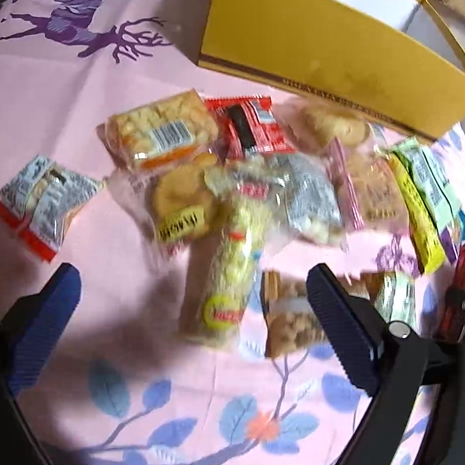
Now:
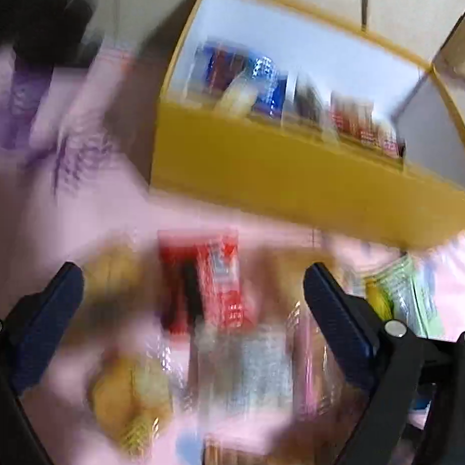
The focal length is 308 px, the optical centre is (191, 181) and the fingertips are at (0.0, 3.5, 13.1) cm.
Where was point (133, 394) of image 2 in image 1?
[201, 183]
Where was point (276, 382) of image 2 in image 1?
[324, 192]
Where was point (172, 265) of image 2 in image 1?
[221, 110]
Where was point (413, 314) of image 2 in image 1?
[429, 178]
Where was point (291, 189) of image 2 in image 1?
[316, 52]
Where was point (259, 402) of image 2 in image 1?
[313, 218]
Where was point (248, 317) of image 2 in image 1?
[290, 147]
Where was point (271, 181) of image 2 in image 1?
[300, 43]
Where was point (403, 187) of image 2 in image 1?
[405, 54]
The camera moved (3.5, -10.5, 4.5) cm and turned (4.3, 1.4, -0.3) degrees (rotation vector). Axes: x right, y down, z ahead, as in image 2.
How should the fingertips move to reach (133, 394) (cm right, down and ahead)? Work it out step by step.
Match in image 1: (201, 183)
Lens distortion: too large to triangulate
Estimated depth ≈ 15.7 cm
Right of the camera ≈ -3.7 cm
Down from the camera ≈ 13.4 cm
Offset = (right, down, depth) - fingertips = (-3.7, 13.4, 15.7) - (0.0, 3.5, 13.1) = (-3.7, 9.9, 2.6) cm
Between the fingers? no
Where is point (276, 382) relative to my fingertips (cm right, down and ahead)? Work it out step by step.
Match in image 1: (324, 192)
Lens distortion: too large to triangulate
Estimated depth ≈ 16.6 cm
Right of the camera ≈ 5.6 cm
Down from the camera ≈ 13.3 cm
Offset = (right, down, depth) - fingertips = (5.6, 13.3, 16.6) - (0.0, 3.5, 13.1) = (5.6, 9.8, 3.5) cm
Between the fingers? no
